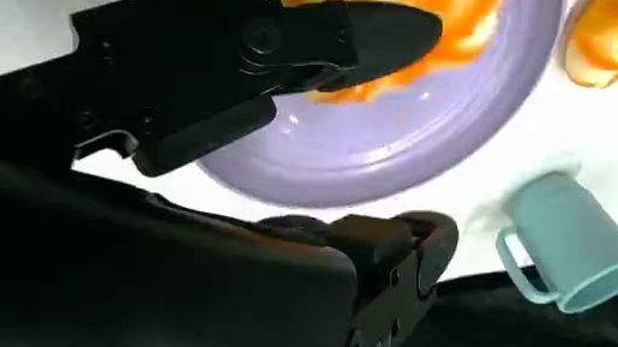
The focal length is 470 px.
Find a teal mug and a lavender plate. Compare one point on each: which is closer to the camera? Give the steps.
Teal mug: pixel (583, 255), depth ≈ 36.6 cm
Lavender plate: pixel (324, 155), depth ≈ 27.6 cm
Compare the depths: 27.6 < 36.6
Answer: lavender plate
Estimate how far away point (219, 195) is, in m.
0.291
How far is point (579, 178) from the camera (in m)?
0.431
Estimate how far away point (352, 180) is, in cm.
29.0
